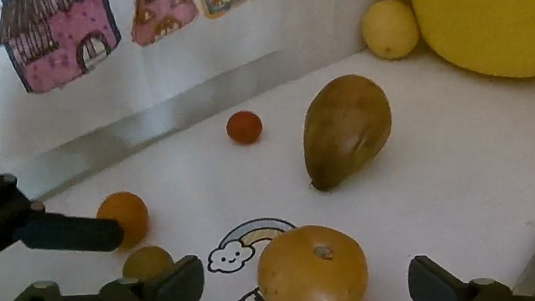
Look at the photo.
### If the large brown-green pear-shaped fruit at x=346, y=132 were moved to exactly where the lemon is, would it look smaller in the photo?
yes

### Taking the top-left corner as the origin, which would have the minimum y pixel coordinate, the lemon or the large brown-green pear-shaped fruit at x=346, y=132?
the lemon

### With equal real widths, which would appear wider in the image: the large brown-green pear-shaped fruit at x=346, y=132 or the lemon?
the large brown-green pear-shaped fruit

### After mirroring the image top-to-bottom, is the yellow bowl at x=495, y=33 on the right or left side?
right

